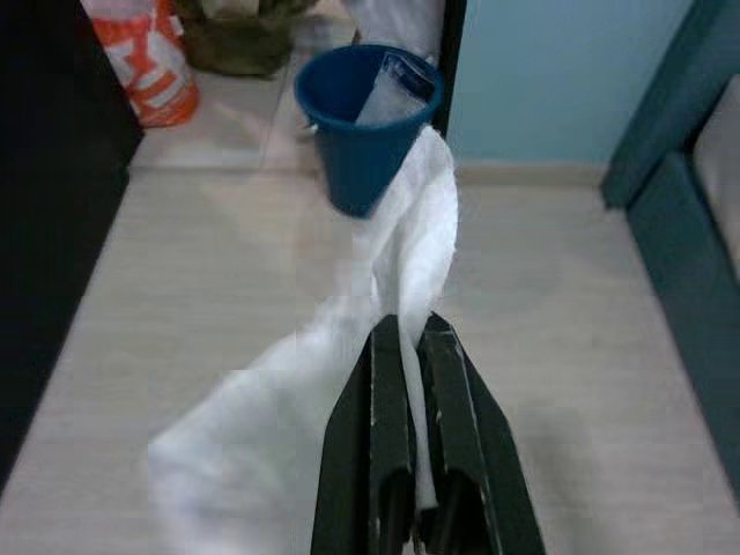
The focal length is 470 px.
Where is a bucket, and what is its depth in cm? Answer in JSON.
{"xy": [363, 156], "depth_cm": 92.2}
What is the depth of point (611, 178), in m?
1.099
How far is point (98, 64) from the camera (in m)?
1.082
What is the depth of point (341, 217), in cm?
111.1
